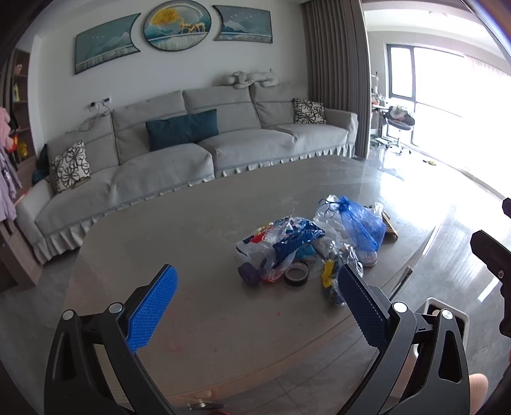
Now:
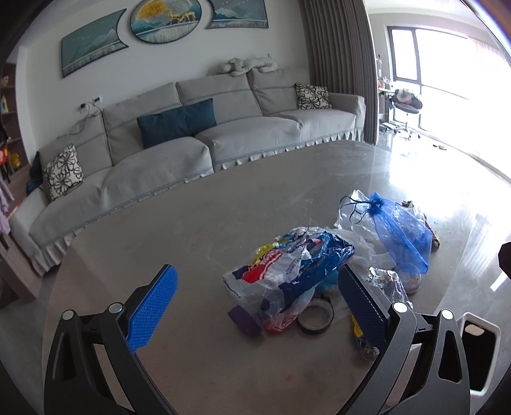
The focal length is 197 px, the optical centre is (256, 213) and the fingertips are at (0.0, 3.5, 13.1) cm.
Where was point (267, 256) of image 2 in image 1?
[266, 228]
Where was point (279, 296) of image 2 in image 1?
[272, 254]
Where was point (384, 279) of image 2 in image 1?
[342, 248]
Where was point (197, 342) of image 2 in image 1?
[213, 291]
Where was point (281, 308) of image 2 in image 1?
[273, 263]
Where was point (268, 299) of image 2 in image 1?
[265, 256]
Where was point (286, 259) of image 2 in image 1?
[278, 227]
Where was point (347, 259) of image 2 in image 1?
[318, 237]
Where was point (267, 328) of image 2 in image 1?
[264, 279]
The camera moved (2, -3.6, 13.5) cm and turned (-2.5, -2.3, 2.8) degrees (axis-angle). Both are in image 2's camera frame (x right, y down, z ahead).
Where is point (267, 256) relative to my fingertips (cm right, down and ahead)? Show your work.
In image 1: (266, 228)
Lens distortion: small
Corrected for the turn = (266, 228) rotated by (2.5, 2.3, -2.8) degrees = (274, 219)
Parallax in y = 219 − 256 = -37 px
Pixels from centre = 219 − 213 = 6 px
Depth = (focal length × move down − pixels from centre × move ahead) / parallax = (197 × (-3.6) − 6 × 13.5) / (-37) = (-709.2 − 81) / (-37) = -790.2 / (-37) = 21.4 cm
Right of the camera = (x − centre x) × depth / focal length = (267 − 256) × 21.4 / 197 = 1.2 cm
Down from the camera = (y − centre y) × depth / focal length = (256 − 213) × 21.4 / 197 = 4.7 cm
From the fingertips = (right, down, depth) − fingertips = (1.2, 4.7, 21.4) − (0.0, 3.5, 13.1) = (1.2, 1.2, 8.3) cm
Between the fingers? no
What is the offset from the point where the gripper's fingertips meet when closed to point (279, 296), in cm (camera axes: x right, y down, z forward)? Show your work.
In image 1: (272, 254)
Lens distortion: too large to triangulate
Depth by eye ≈ 20.0 cm
Right of the camera ≈ 2.5 cm
Down from the camera ≈ 8.9 cm
From the fingertips = (right, down, depth) − fingertips = (2.5, 8.9, 20.0) − (0.0, 3.5, 13.1) = (2.5, 5.4, 6.9) cm
Between the fingers? no
